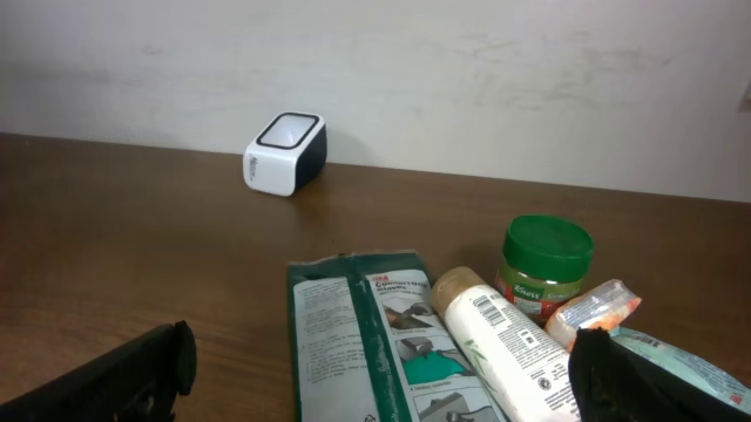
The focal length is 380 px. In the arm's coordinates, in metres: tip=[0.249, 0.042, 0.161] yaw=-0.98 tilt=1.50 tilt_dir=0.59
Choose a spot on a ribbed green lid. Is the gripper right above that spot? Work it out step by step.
Ribbed green lid: at (548, 245)
Spot straight below the gripper: below the picture
Gap right in the picture ≈ 0.135 m
Gap up in the picture ≈ 0.176 m
Picture right, in the arm's axes = (cos(yaw), sin(yaw)) = (cos(-0.98), sin(-0.98)) = (0.557, -0.830)
Picture up, in the arm's axes = (-sin(yaw), cos(yaw)) = (0.830, 0.557)
Move = gap right × picture right + gap up × picture up = 0.135 × (0.557, -0.830) + 0.176 × (0.830, 0.557) = (0.221, -0.014) m
Target = tip + move = (0.249, 0.042) + (0.221, -0.014) = (0.470, 0.028) m
Length of the move = √(0.221² + (-0.014)²) = 0.221 m
Lined up (within 0.02 m)? 0.221 ≥ 0.02, so no
